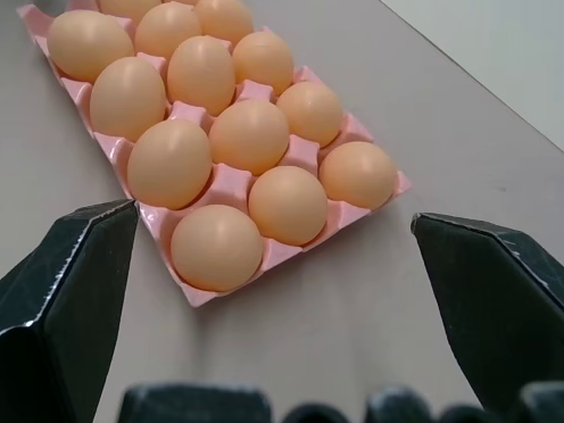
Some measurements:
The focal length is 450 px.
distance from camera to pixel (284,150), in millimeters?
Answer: 231 millimeters
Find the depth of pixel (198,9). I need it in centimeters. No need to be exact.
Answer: 28 centimeters
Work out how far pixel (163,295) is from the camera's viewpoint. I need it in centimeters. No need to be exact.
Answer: 21 centimeters
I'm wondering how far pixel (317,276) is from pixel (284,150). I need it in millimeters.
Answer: 67 millimeters
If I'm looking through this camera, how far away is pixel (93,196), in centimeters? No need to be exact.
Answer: 24 centimeters
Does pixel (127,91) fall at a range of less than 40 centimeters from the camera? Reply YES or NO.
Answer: YES
